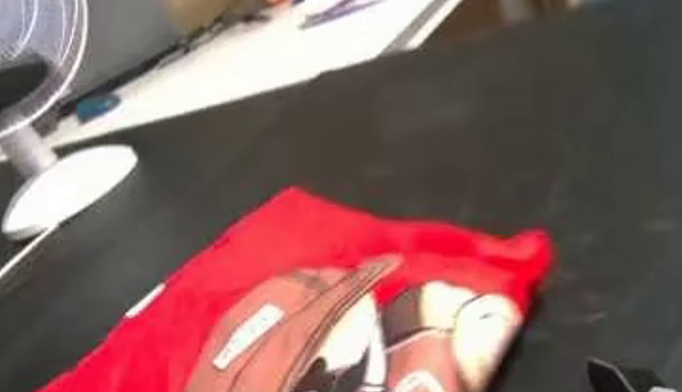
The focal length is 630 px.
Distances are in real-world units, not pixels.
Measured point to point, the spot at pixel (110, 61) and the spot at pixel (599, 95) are 1330 millimetres apart.
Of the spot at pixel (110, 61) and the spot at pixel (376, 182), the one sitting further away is the spot at pixel (110, 61).
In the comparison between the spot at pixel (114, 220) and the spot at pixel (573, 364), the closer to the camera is the spot at pixel (573, 364).
